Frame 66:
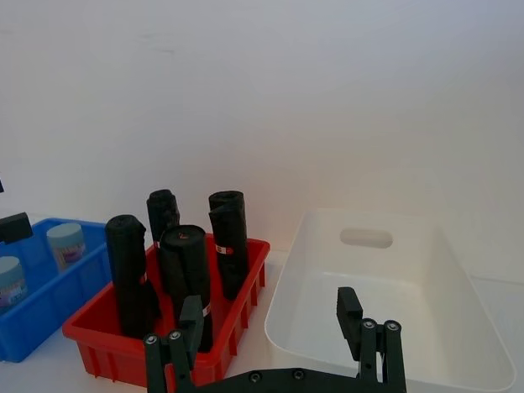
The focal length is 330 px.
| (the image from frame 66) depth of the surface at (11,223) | 0.239 metres |
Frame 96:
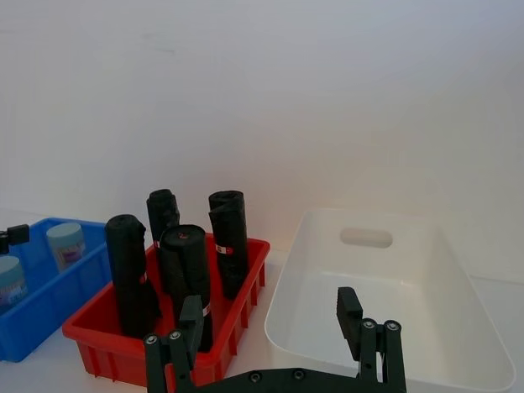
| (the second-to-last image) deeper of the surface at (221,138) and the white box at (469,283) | The surface at (221,138) |
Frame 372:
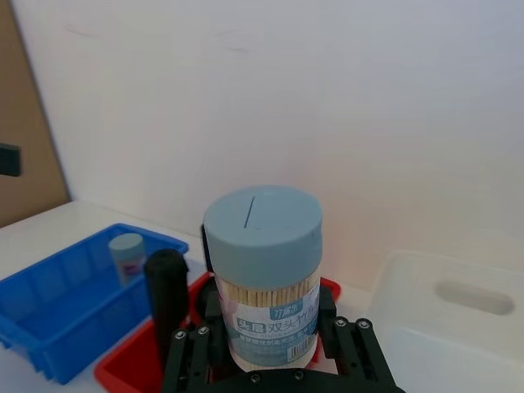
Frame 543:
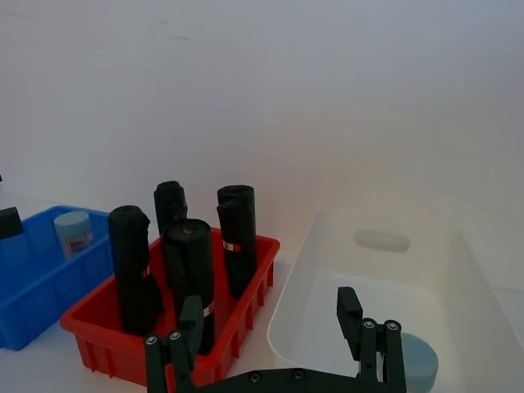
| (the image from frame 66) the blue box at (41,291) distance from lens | 0.407 metres |
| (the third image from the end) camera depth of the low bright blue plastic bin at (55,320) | 0.431 metres |
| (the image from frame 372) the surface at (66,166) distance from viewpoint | 0.853 metres |
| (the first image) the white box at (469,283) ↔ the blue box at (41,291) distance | 0.496 metres |
